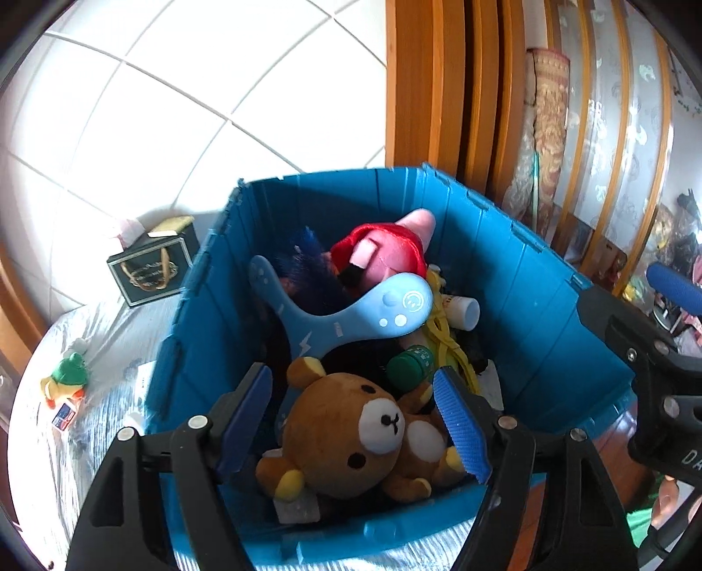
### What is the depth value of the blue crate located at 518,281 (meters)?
0.308 meters

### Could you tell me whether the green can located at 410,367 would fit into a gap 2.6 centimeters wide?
no

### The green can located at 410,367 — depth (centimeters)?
27.6 centimeters

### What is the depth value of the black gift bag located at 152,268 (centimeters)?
59.6 centimeters

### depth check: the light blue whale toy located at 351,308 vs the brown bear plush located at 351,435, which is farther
the light blue whale toy

